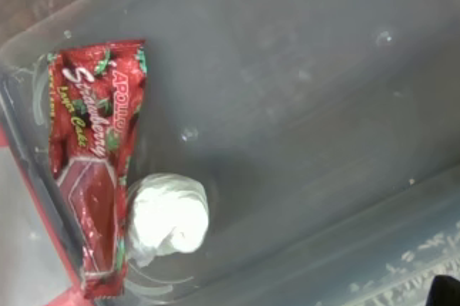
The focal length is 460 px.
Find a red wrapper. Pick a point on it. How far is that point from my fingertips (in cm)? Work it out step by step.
Where the fingertips would meet: pixel (202, 296), depth ≈ 9.5 cm
Red wrapper: pixel (98, 71), depth ≈ 26.0 cm
Ahead = object depth − fingertip depth = 26.0 − 9.5 = 16.5 cm
Right of the fingertips ≈ -5.9 cm
Down from the fingertips ≈ -6.5 cm
Total distance = √(ahead² + right² + down²) = √(16.5² + (-5.9)² + (-6.5)²) = 18.7 cm
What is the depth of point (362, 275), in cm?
22.0
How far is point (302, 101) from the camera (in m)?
0.262
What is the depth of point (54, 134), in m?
0.252
